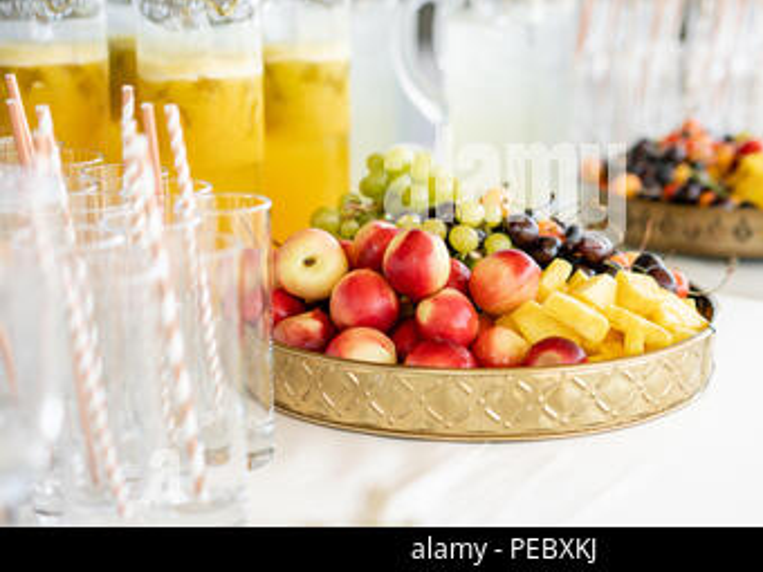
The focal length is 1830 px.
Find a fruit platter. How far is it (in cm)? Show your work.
Location: (474, 319)
Edges: (272, 292), (708, 346)
Apparent span = √((708 − 272)² + (346 − 292)²) = 439 px
Actual span ≈ 29.3 cm
Depth = focal length × actual span ÷ apparent span = 1830 × 29.3 ÷ 439 = 122.1 cm
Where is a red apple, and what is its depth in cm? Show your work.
Location: (310, 265)
Edges: (290, 292), (331, 236)
Apparent span = √((331 − 290)² + (292 − 236)²) = 69 px
Actual span ≈ 4.7 cm
Depth = focal length × actual span ÷ apparent span = 1830 × 4.7 ÷ 69 = 124.7 cm
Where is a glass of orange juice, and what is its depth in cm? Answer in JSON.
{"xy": [304, 88], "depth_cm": 155.1}
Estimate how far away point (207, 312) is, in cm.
105.9
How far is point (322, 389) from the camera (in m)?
1.202
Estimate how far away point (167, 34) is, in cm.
138.8
